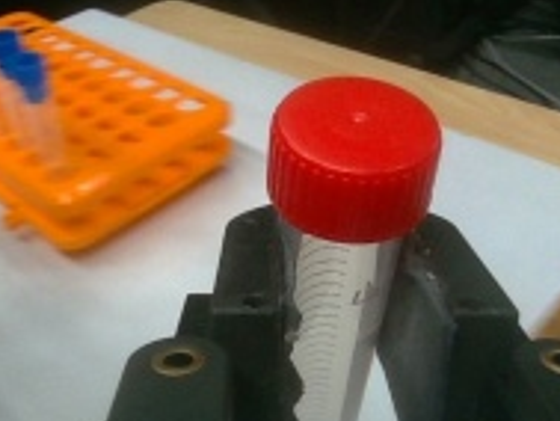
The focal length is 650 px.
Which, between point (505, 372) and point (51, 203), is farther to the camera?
point (51, 203)

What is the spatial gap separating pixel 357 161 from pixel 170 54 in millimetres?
499

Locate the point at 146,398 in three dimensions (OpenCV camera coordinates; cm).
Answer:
(-1.3, 1.8, 6.2)

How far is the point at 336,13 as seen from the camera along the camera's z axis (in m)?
1.600

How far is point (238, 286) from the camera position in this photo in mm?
76

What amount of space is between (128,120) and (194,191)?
0.057 m

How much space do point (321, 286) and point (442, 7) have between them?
1.689 m

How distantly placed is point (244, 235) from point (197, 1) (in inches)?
65.85

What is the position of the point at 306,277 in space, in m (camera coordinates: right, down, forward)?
(0.003, 0.008, 0.081)

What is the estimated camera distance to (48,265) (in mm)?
346

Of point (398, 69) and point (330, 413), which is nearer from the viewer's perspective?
point (330, 413)

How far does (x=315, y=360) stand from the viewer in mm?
91

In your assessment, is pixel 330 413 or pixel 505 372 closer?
pixel 505 372

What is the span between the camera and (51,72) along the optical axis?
42.2 cm

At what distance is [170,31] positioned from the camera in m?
0.630

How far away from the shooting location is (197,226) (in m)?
0.365

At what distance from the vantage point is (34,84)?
28.9cm

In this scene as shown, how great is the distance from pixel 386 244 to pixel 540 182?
33.3cm

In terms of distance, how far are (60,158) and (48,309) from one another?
7.6 centimetres

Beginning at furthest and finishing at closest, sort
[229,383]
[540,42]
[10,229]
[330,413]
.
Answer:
1. [540,42]
2. [10,229]
3. [330,413]
4. [229,383]

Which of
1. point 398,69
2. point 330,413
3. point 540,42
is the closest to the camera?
point 330,413

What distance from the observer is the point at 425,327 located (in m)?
0.078

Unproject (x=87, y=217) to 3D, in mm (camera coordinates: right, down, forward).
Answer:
(-102, 4, 341)
